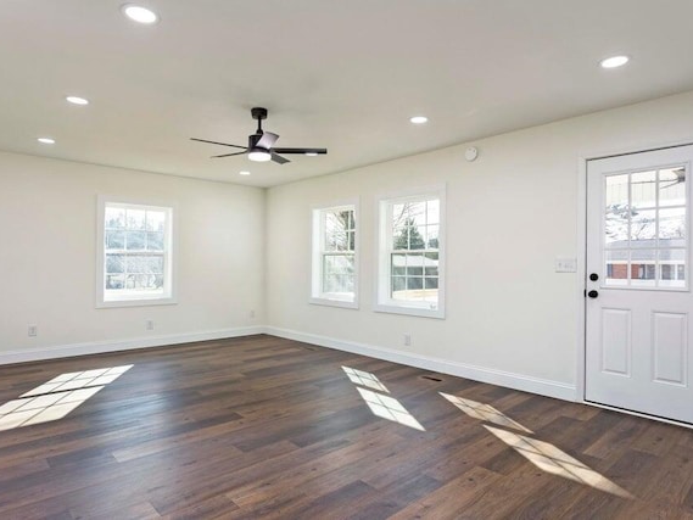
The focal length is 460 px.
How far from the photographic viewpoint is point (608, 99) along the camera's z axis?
362 cm

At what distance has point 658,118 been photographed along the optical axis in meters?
3.60

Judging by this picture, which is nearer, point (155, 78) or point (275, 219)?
point (155, 78)

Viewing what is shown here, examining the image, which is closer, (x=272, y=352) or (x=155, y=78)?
(x=155, y=78)

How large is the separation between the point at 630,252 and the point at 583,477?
2003mm

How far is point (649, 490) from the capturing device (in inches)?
97.8

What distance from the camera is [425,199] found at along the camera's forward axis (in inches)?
217

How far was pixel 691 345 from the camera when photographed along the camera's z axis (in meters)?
3.42

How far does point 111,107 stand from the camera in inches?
156

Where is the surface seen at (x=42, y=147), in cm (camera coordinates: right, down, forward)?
(-351, -129, 537)

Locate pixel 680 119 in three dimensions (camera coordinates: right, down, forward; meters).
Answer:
(2.59, -1.09, 3.48)

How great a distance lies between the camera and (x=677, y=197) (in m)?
3.50

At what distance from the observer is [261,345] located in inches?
269

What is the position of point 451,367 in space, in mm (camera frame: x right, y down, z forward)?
(1168, 1193, 5065)

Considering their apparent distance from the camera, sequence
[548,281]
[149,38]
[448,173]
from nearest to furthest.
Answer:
1. [149,38]
2. [548,281]
3. [448,173]

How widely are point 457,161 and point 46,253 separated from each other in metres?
5.16

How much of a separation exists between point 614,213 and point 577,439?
1894mm

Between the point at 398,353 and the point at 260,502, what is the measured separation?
349 centimetres

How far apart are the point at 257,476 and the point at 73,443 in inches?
54.9

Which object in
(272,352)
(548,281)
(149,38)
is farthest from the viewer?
(272,352)

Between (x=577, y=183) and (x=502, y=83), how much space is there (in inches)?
51.5

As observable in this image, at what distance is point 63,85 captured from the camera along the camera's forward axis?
3.50 m

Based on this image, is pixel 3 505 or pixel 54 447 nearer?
pixel 3 505
